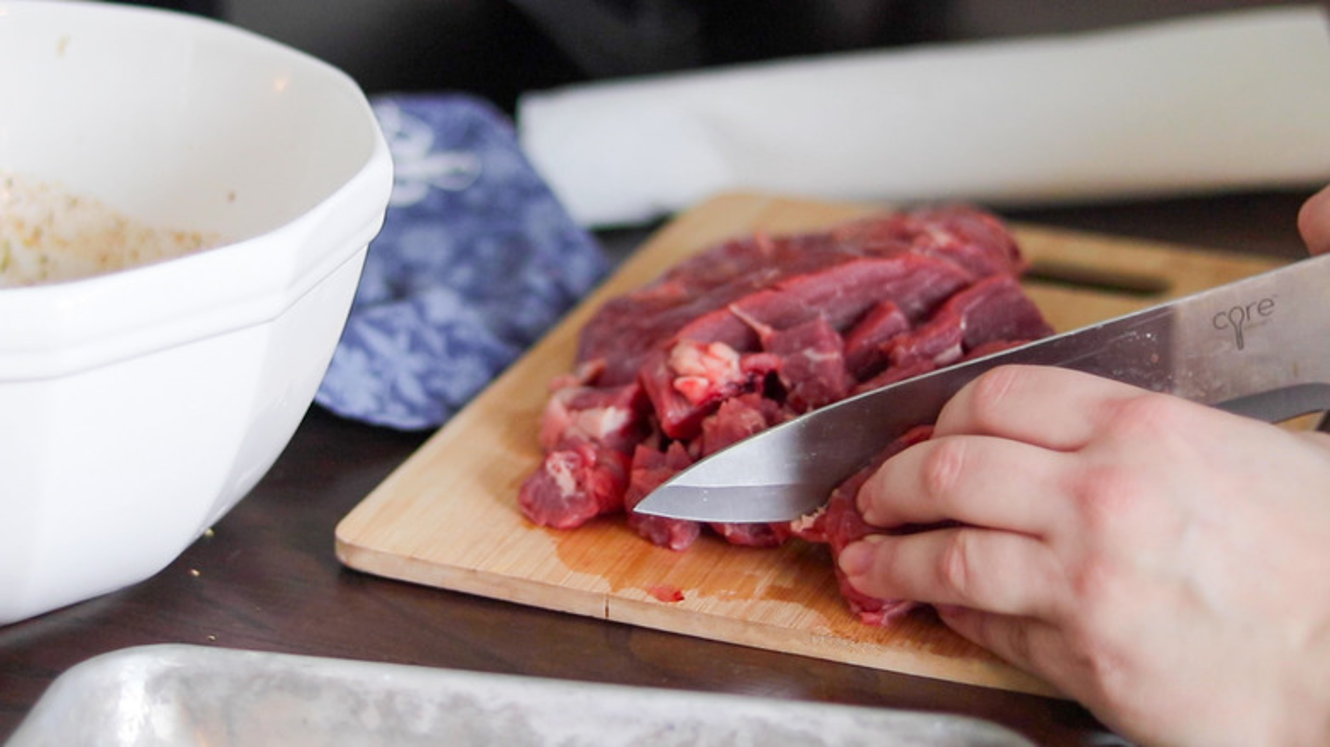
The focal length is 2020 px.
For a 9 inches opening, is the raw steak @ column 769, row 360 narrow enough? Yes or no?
Yes.
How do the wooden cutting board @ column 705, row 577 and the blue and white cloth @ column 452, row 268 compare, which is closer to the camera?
The wooden cutting board.
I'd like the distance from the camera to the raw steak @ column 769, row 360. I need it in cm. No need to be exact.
73 centimeters.
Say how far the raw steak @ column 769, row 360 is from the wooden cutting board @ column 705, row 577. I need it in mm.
87 millimeters.
